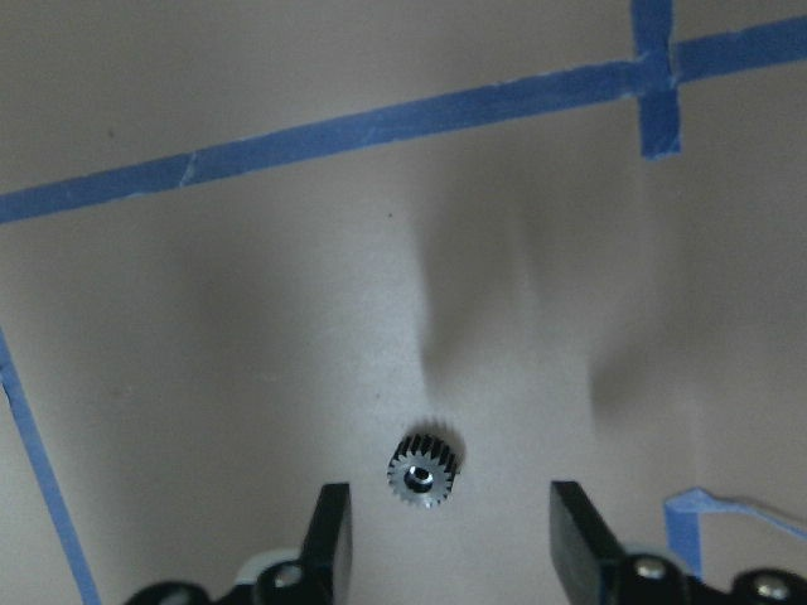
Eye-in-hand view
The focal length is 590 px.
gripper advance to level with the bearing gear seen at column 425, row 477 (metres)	0.034
